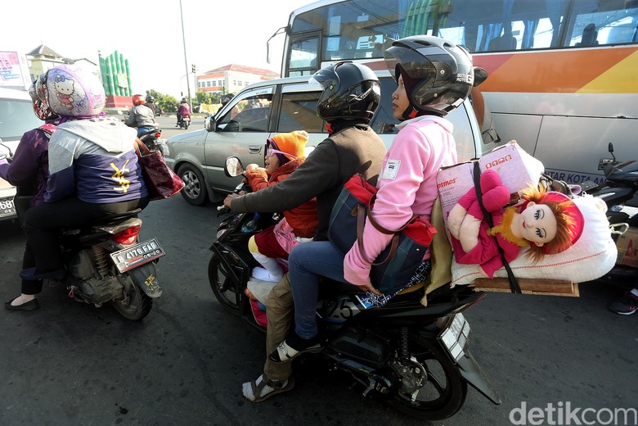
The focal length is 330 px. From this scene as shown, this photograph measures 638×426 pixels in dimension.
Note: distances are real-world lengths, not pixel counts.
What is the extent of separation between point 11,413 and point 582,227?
3.10 metres

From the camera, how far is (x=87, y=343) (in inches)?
102

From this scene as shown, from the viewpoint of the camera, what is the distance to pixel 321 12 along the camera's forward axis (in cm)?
708

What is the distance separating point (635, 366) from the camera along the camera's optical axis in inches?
101

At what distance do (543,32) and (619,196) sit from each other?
2878mm

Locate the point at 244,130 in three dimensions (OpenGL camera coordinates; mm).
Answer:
(-1188, 1304, -5297)

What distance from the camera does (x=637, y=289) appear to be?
3.29m

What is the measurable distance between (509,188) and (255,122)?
14.7 ft

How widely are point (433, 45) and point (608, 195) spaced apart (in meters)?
3.35

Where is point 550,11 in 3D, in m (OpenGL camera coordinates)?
(3.40, 2.95, -4.91)

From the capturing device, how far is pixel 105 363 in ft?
7.88

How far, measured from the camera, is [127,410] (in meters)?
2.05

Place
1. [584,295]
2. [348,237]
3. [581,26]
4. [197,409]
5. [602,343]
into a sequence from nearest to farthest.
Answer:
[348,237], [197,409], [602,343], [584,295], [581,26]

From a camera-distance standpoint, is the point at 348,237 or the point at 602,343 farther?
the point at 602,343

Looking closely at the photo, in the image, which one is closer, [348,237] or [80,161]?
[348,237]

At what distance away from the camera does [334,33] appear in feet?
22.9

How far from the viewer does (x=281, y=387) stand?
2.17 metres

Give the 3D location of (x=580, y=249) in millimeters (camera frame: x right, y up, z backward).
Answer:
(930, -130, -1188)

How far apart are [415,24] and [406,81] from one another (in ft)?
17.5

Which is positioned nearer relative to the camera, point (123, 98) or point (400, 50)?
point (400, 50)

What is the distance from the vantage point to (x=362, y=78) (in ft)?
6.12

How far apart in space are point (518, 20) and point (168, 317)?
246 inches

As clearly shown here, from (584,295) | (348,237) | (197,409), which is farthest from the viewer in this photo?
(584,295)
